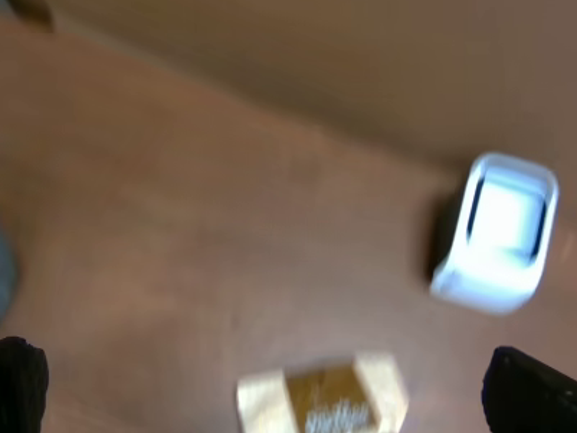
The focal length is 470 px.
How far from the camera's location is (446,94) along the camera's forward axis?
494mm

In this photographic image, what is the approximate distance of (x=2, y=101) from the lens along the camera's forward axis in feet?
1.68

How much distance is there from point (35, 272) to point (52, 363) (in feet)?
0.29

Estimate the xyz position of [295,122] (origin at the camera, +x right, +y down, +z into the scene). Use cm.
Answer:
(0.8, -11.3, 56.3)

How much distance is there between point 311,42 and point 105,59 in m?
0.26

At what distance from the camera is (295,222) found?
509 mm

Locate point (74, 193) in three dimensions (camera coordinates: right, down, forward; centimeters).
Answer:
(-22.7, -2.4, 48.0)

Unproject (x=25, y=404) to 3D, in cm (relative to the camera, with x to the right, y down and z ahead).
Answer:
(-5.3, 3.8, 9.1)

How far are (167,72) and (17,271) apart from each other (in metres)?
0.29

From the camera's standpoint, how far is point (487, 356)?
1.582 feet

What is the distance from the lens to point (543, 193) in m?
0.47

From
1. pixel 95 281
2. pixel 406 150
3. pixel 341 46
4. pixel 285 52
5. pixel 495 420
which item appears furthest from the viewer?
pixel 406 150

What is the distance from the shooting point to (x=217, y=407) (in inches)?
16.54

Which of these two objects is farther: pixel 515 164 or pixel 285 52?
pixel 285 52

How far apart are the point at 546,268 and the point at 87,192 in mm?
509

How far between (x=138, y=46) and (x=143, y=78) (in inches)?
2.10

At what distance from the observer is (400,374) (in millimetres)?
460

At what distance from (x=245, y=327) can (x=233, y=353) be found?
27 millimetres

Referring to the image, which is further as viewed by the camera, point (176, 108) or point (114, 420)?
point (176, 108)

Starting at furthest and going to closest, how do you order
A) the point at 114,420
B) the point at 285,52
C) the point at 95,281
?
1. the point at 285,52
2. the point at 95,281
3. the point at 114,420

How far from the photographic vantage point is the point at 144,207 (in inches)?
19.19

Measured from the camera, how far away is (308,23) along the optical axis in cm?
48.1

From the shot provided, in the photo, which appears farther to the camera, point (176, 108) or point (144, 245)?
point (176, 108)
